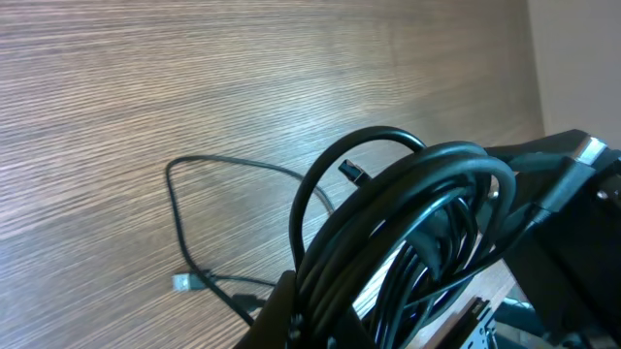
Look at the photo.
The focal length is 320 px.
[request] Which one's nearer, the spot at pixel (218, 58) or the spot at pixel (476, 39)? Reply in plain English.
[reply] The spot at pixel (218, 58), it seems.
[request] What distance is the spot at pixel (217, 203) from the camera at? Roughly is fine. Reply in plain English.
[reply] The camera is 26cm from the spot at pixel (217, 203).
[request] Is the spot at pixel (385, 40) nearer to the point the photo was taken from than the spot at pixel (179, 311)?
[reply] no
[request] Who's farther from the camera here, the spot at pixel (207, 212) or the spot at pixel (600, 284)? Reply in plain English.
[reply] The spot at pixel (207, 212) sits farther back.
